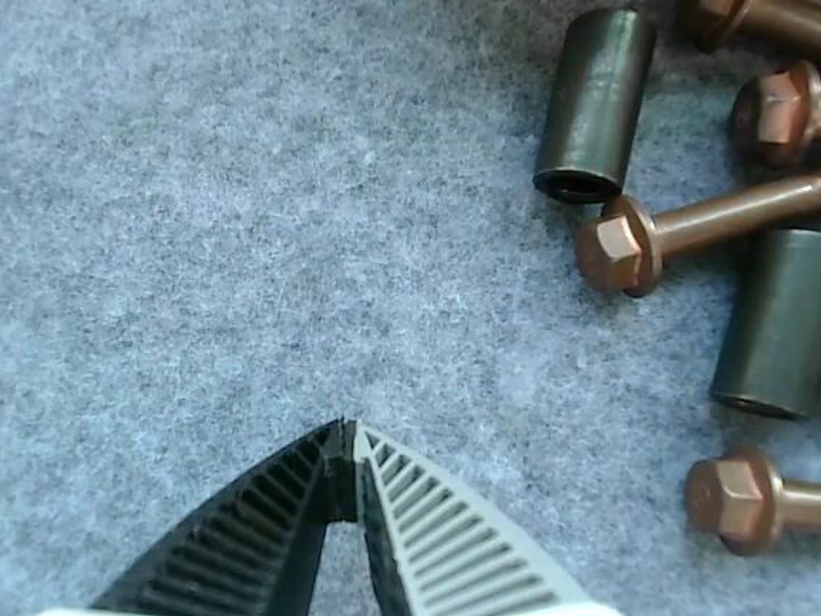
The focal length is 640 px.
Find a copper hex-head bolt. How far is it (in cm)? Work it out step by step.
Position in the image: (739, 498)
Edges: (745, 445), (773, 544)
Apparent size = √((773 − 745)² + (544 − 445)²) = 103 px
True size ≈ 1.7 cm
Depth = focal length × true size / apparent size = 640 × 1.7 / 103 = 10.6 cm
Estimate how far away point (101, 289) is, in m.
0.127
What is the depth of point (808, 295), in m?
0.112
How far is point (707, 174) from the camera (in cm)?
12.6
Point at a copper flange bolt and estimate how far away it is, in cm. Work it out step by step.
Position in the image: (783, 113)
Edges: (768, 76), (800, 160)
Apparent size = √((800 − 768)² + (160 − 76)²) = 90 px
True size ≈ 1.6 cm
Depth = focal length × true size / apparent size = 640 × 1.6 / 90 = 11.4 cm
